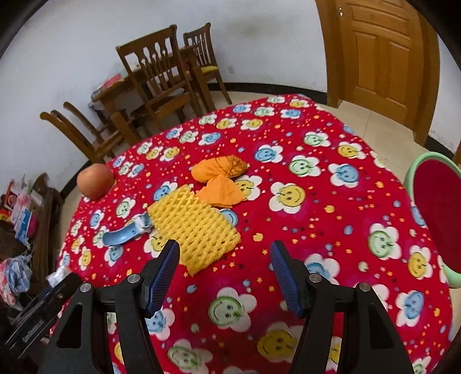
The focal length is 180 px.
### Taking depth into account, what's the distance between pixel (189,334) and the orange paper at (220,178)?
15.3 cm

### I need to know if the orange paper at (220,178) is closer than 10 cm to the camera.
no

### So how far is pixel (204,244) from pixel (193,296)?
4.8 cm

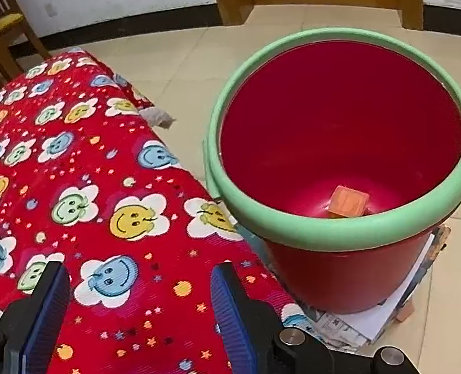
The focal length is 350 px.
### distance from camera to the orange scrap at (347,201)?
45.7 cm

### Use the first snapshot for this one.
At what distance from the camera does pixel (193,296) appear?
13.3 cm

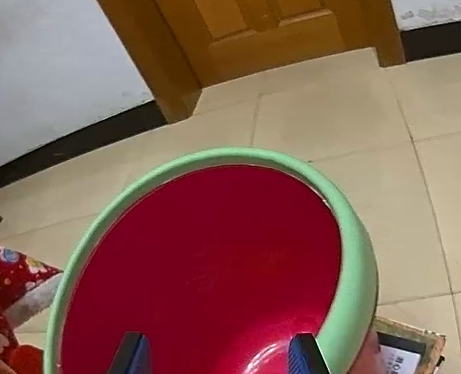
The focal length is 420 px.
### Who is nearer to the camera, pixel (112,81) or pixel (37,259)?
pixel (37,259)

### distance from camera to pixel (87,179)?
171.1 cm

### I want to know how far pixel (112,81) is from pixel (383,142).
111.7 cm

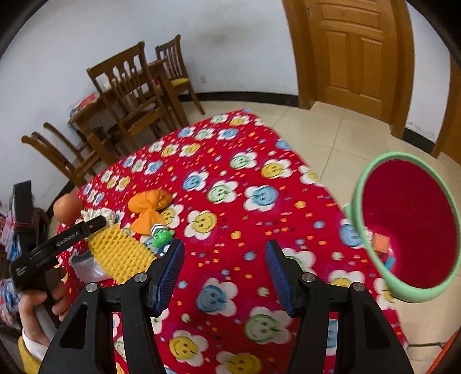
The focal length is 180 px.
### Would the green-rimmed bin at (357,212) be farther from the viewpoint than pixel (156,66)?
no

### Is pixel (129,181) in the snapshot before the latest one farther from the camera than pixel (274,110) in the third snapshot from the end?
yes

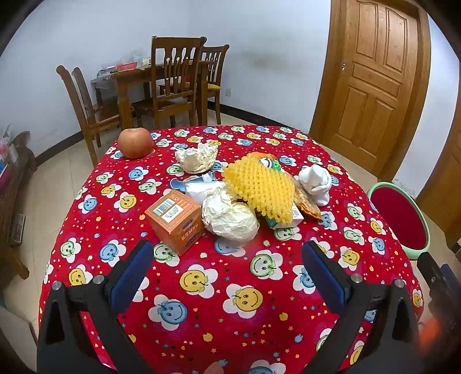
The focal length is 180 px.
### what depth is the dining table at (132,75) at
81.3 cm

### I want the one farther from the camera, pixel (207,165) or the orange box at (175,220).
pixel (207,165)

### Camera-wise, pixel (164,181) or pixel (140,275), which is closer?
pixel (140,275)

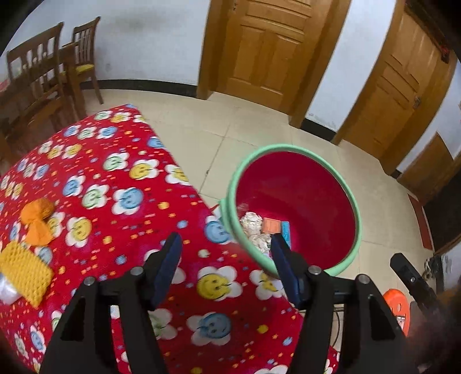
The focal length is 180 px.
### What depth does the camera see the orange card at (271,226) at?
45.3 cm

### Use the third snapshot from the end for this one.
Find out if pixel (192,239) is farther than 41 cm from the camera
no

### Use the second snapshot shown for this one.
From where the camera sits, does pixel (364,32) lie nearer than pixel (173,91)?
yes

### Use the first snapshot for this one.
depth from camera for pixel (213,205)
18.3 cm

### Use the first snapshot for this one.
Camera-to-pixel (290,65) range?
122.1 cm

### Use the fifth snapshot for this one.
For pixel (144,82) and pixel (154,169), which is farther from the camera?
pixel (144,82)

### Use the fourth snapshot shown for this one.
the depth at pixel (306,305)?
5.8 cm

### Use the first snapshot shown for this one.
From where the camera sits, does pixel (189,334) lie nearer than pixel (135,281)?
no

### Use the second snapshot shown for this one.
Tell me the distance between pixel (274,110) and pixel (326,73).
7.7 cm

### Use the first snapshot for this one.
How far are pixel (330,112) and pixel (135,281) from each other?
163.8 cm

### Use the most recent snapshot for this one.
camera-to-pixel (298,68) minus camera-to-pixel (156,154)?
97.3 cm

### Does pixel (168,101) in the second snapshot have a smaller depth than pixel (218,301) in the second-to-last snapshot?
no

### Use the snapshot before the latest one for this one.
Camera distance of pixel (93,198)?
23.3 cm

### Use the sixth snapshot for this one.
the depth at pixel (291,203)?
43.0 cm

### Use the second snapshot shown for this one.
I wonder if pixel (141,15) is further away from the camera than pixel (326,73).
yes

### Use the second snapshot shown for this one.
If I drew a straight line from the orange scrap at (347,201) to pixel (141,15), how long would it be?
169.2 cm

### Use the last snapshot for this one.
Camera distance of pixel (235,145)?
114.8 cm

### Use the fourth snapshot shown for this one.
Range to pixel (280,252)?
9.7 cm

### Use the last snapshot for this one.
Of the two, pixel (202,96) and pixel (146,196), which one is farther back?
pixel (202,96)

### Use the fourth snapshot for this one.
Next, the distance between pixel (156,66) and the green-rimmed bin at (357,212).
143.5 cm

